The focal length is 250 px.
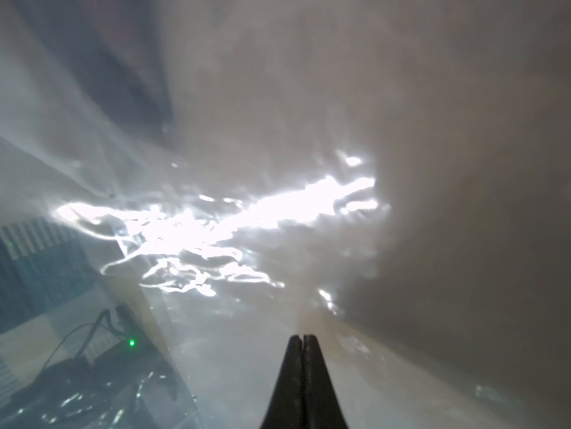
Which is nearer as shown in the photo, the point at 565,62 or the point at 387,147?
the point at 565,62

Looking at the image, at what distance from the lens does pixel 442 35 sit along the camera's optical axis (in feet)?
0.157

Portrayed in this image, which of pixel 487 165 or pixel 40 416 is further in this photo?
pixel 40 416

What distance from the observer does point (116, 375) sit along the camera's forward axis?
16.64 inches

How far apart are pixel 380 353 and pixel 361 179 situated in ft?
0.209

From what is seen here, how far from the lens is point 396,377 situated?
9.2cm

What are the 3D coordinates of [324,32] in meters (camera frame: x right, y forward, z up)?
(0.010, 0.061, 0.042)

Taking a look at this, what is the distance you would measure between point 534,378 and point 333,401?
52 millimetres

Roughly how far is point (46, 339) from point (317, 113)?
0.862 m

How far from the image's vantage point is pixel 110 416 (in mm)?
394

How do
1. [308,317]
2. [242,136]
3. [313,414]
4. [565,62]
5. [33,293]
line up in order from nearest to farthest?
1. [565,62]
2. [313,414]
3. [242,136]
4. [308,317]
5. [33,293]

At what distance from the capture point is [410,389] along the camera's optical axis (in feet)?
0.295

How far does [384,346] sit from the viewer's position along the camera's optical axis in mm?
91

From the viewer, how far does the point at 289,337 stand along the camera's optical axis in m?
0.131

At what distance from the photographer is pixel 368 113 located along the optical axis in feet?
0.202

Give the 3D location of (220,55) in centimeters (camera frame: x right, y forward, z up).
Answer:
(-2.0, 8.0, 4.6)

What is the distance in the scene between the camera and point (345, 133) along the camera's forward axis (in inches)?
2.64

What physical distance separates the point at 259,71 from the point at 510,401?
113 millimetres

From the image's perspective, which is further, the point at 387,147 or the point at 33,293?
the point at 33,293

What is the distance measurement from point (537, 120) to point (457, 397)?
0.260ft

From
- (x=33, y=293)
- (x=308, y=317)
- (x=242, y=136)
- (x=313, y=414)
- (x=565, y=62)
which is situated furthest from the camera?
(x=33, y=293)

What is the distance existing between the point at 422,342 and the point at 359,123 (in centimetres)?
6.8

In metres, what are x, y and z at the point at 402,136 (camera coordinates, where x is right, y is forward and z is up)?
(0.029, 0.059, 0.018)
